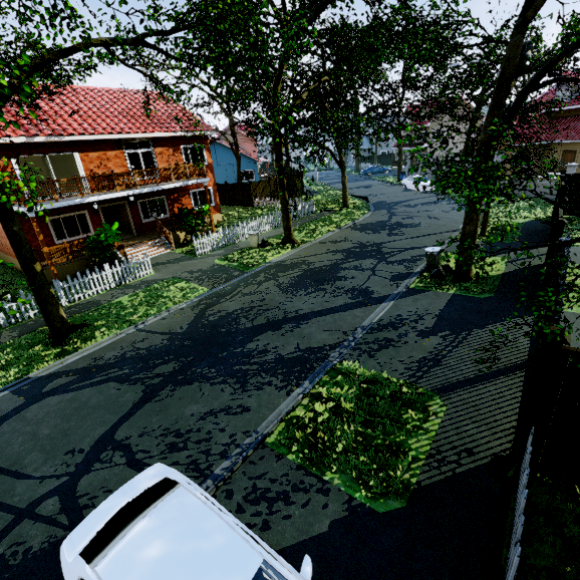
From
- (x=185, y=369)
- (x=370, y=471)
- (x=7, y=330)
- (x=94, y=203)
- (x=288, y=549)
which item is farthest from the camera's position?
(x=94, y=203)

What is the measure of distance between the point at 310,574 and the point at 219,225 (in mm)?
23286

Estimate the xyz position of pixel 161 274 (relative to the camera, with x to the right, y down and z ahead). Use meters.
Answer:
(-6.41, -0.79, 15.95)

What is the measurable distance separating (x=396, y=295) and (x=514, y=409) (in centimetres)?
583

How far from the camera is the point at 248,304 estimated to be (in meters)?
12.3

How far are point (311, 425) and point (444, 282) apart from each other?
833cm

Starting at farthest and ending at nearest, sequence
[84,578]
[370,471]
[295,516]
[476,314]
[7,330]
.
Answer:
[7,330]
[476,314]
[370,471]
[295,516]
[84,578]

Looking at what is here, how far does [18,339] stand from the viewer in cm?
1114

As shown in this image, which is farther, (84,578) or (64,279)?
(64,279)

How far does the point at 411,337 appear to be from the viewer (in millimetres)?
9227

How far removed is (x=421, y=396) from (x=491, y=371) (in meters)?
1.93

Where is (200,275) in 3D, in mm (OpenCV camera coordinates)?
(-4313, -714, 15424)

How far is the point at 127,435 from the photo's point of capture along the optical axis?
7027 mm

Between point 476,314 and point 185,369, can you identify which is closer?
point 185,369

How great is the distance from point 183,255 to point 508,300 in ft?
51.4

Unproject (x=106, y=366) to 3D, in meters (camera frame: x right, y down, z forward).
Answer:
(-5.32, 2.22, 9.41)

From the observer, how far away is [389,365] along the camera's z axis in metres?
8.21

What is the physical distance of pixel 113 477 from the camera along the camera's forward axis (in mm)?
6141

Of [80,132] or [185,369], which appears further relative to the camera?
[80,132]

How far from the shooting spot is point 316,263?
51.7 ft

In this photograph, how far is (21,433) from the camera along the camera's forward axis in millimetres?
7328

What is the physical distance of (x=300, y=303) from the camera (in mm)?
11952

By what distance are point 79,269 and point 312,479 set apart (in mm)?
16276
